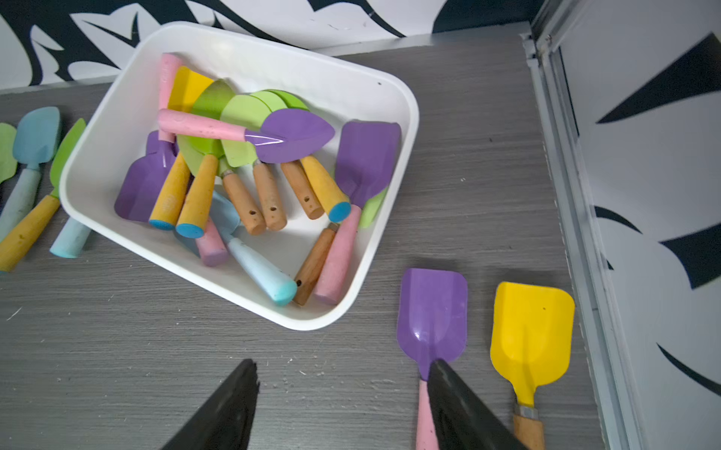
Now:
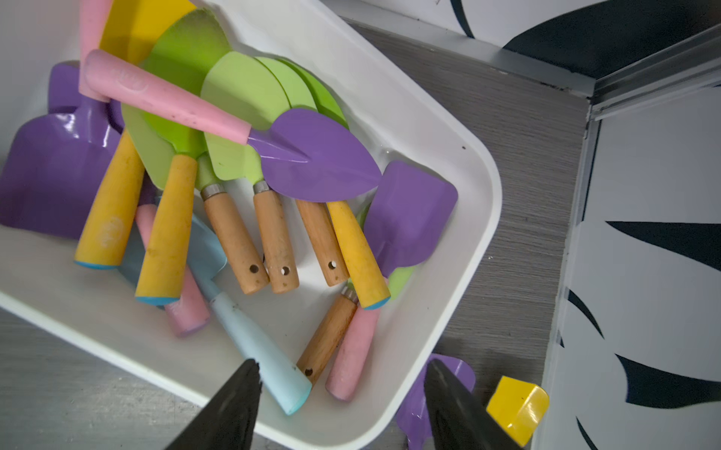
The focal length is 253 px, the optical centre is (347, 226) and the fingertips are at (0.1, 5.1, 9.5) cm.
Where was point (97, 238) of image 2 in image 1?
[160, 206]
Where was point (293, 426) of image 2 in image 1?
[280, 309]
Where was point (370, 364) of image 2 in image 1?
[352, 272]
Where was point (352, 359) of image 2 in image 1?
[331, 266]
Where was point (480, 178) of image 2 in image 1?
[403, 102]
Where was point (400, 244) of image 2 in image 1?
[367, 182]
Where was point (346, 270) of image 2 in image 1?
[316, 197]
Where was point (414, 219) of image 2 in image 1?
[374, 160]
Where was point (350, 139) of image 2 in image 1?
[310, 116]
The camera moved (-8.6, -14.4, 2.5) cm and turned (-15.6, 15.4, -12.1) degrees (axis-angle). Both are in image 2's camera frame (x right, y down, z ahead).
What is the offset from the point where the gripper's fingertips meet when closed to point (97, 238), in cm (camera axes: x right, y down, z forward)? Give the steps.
Same point in image 1: (160, 206)
Lens distortion: small
Without the rotation = (160, 206) rotated by (15.6, -15.4, 12.1) degrees = (16, 48)
Parallax in y = 48 - 238 = -190 px
Pixels from centre = 48 - 226 = -178 px
Depth = (focal length · move down - pixels from centre · move ahead) / parallax = (253 · (-14.4) - (-178) · 2.5) / (-190) = (-3643.2 - (-445)) / (-190) = -3198.2 / (-190) = 16.8 cm
Right of the camera = (x - centre x) · depth / focal length = (97 - 347) · 16.8 / 253 = -16.6 cm
Down from the camera = (y - centre y) · depth / focal length = (238 - 226) · 16.8 / 253 = 0.8 cm
From the fingertips = (right, down, depth) - fingertips = (-16.6, 0.8, 16.8) - (0.1, 5.1, 9.5) = (-16.7, -4.3, 7.3) cm
Between the fingers? no
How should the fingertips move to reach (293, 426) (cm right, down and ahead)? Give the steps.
Same point in image 1: (280, 309)
Lens distortion: small
Without the rotation = (280, 309) rotated by (15.6, -15.4, 12.1) degrees = (194, 219)
Parallax in y = 219 - 426 = -207 px
Pixels from centre = 219 - 226 = -7 px
Depth = (focal length · move down - pixels from centre · move ahead) / parallax = (253 · (-14.4) - (-7) · 2.5) / (-207) = (-3643.2 - (-17.5)) / (-207) = -3625.7 / (-207) = 17.5 cm
Right of the camera ≈ -3.7 cm
Down from the camera ≈ 13.0 cm
From the fingertips = (right, down, depth) - fingertips = (-3.7, 13.0, 17.5) - (0.1, 5.1, 9.5) = (-3.8, 7.9, 8.0) cm
Between the fingers? no
